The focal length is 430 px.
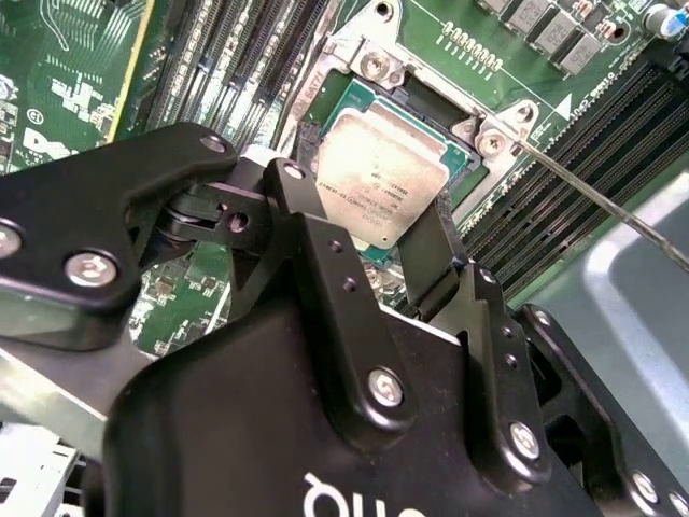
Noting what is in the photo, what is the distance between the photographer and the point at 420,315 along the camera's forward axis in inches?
5.44

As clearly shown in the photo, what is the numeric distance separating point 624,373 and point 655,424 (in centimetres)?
1.9

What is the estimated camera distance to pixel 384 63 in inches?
4.96

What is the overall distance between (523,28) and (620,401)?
0.394ft

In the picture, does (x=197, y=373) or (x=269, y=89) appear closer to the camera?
(x=197, y=373)

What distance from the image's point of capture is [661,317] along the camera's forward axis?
141 mm

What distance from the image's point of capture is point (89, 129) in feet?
0.480

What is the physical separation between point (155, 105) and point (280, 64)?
42 millimetres

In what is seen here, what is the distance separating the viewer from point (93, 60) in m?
0.132

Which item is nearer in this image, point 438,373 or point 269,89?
point 438,373

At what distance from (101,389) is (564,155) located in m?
0.148

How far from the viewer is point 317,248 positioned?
3.39 inches

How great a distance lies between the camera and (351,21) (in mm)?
123

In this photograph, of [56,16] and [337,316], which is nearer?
[337,316]

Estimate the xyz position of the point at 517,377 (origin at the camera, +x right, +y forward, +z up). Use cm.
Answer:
(3.6, 8.8, -2.5)

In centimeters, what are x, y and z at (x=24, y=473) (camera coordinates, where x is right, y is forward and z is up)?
(-15.7, 20.8, -10.7)

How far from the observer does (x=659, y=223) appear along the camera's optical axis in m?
0.157

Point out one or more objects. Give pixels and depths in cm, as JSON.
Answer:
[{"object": "thin metal rod", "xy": [603, 199], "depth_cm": 10.7}, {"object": "cpu", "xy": [383, 178], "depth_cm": 14.6}]
